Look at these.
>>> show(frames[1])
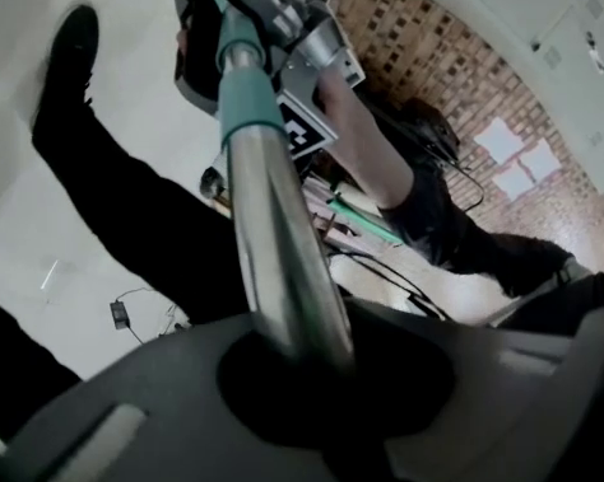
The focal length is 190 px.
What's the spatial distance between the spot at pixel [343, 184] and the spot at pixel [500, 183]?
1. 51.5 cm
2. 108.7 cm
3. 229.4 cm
2
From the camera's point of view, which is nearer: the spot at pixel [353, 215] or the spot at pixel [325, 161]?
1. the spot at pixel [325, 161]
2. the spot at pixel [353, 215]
2
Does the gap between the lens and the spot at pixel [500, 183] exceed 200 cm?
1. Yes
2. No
2
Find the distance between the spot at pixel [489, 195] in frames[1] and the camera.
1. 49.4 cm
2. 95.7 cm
2
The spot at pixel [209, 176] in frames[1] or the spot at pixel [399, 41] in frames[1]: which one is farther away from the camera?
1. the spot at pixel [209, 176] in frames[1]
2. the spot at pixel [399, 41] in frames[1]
1
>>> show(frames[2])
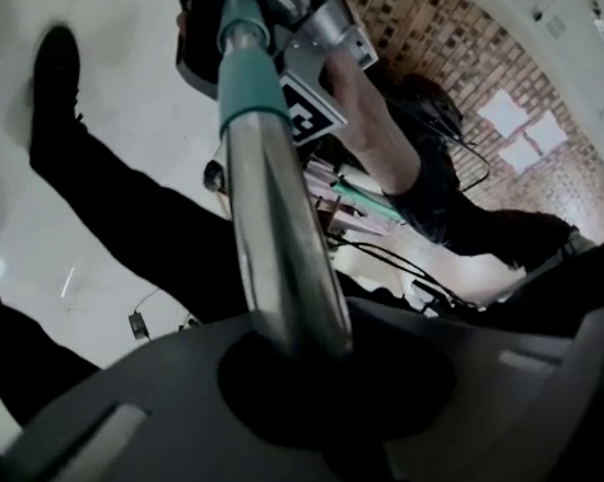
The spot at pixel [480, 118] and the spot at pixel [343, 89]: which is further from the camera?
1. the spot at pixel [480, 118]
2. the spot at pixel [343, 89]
1
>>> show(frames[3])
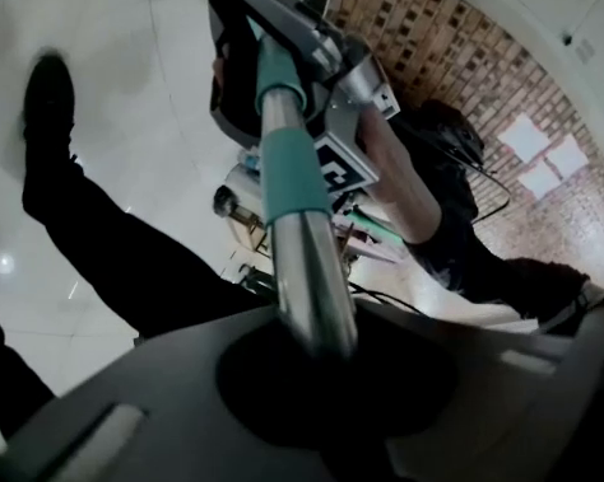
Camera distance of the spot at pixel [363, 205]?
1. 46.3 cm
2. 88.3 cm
2
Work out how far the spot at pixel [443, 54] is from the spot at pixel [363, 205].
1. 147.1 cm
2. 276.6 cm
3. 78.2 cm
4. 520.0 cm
3
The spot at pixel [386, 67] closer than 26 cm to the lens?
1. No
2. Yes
1
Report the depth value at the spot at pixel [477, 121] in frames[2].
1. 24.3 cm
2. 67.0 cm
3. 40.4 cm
2
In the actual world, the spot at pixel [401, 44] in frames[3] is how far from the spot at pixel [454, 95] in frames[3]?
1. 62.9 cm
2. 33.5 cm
2
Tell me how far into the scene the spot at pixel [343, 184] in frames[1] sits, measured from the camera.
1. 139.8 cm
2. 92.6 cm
2
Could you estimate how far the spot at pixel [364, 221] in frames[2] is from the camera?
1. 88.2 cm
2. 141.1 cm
2
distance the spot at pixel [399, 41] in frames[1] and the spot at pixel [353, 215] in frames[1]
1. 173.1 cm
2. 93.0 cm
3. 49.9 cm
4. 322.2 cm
2
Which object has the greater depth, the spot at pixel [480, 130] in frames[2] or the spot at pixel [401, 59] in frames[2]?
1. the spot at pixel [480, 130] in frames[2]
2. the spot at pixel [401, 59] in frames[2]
1
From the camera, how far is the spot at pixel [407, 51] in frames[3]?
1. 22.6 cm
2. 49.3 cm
2
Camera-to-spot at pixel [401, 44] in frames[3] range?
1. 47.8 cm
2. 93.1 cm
1
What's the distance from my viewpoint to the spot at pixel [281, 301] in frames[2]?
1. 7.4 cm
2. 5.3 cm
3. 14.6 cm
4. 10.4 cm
1
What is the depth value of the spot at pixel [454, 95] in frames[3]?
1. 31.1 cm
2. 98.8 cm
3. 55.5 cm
3
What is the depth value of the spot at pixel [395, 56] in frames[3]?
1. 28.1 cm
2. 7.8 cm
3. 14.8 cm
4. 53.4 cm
4
